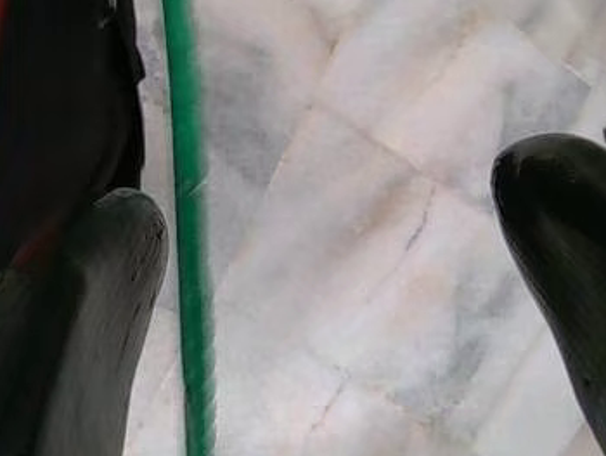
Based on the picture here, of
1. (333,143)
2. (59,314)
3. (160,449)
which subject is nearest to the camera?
(59,314)

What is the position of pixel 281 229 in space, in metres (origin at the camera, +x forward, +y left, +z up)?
(0.841, 0.027, -0.002)

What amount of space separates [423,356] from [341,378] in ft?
0.367

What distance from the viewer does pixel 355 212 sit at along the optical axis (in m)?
0.878

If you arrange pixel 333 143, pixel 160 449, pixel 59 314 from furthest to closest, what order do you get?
pixel 333 143, pixel 160 449, pixel 59 314

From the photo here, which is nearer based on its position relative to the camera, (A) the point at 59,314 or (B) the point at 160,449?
(A) the point at 59,314

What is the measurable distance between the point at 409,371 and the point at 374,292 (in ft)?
0.347

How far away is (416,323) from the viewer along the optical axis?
887 mm

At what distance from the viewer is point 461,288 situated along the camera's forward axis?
0.916 meters

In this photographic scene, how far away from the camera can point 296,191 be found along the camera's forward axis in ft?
2.805

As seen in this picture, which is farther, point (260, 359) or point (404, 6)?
point (404, 6)

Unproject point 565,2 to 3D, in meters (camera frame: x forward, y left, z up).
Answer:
(1.039, -0.382, 0.330)

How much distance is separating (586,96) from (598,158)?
3.363 feet

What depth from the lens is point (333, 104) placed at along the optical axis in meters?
0.888

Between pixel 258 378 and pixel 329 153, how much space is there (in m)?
0.286

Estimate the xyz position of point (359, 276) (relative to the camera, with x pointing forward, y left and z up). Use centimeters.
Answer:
(86.8, -6.8, -5.9)

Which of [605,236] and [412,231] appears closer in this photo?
[605,236]

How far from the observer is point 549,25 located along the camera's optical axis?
102.5cm

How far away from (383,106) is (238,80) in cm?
19.5

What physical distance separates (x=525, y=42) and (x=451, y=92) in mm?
151

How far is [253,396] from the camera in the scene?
80.3cm

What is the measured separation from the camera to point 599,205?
0.271 ft

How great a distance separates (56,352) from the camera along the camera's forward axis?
0.064 meters
